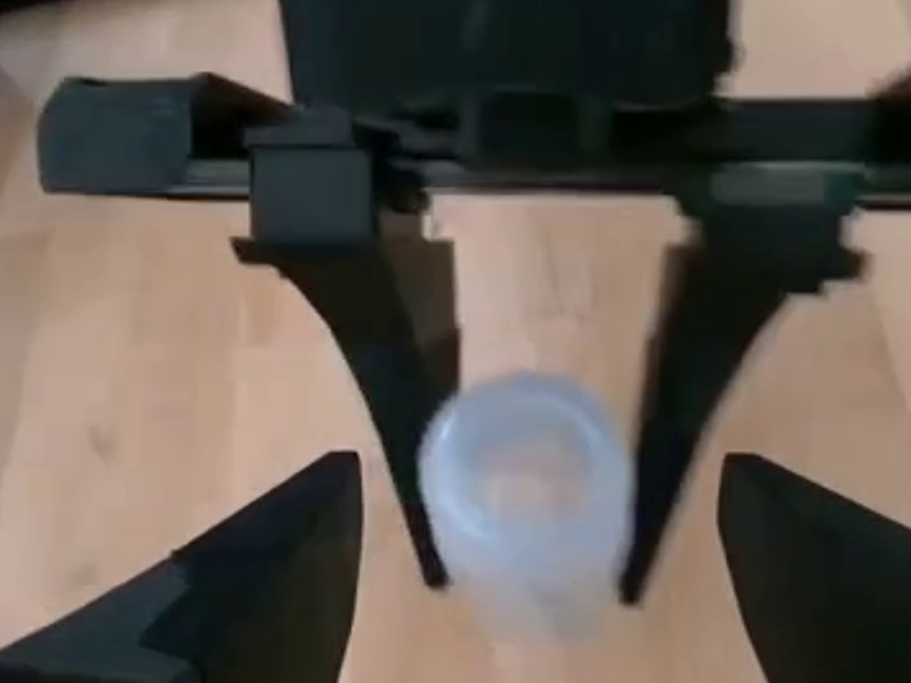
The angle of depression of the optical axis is 60°.
